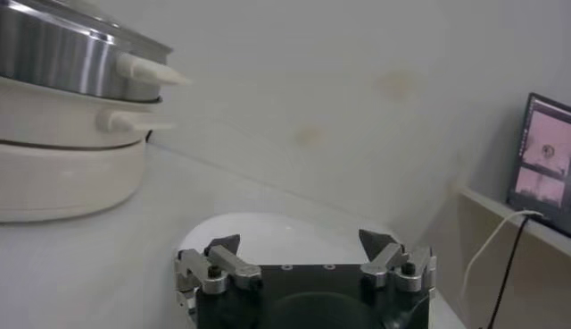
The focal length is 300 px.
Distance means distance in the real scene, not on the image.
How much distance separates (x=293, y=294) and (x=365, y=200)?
0.62 metres

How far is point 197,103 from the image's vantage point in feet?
2.20

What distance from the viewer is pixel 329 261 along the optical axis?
0.44 meters

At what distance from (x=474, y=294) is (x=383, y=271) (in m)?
0.53

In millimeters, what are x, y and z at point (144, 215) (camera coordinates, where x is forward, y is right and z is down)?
(408, -200, 62)

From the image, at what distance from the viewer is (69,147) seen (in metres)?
0.30

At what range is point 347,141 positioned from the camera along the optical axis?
2.289ft

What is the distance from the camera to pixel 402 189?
2.394 feet

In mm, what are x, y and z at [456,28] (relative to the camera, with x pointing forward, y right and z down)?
(642, 372, -312)

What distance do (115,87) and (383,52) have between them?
55.1 cm

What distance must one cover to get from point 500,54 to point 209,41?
0.66 m

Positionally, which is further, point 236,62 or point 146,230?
point 236,62

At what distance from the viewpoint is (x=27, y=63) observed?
9.96 inches

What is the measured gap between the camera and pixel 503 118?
69.3 centimetres

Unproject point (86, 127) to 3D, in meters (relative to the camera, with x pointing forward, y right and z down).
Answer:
(0.301, -0.207, -0.044)

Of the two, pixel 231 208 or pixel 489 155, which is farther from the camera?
pixel 489 155

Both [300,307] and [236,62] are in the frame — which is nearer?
[300,307]

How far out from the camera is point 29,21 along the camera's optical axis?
0.809ft

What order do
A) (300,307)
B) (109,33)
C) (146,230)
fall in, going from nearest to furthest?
1. (300,307)
2. (109,33)
3. (146,230)

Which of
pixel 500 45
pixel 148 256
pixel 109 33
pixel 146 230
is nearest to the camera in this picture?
pixel 109 33

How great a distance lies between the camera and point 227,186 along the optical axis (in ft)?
2.02

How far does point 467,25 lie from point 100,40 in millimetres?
706

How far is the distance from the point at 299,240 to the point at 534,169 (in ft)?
1.82
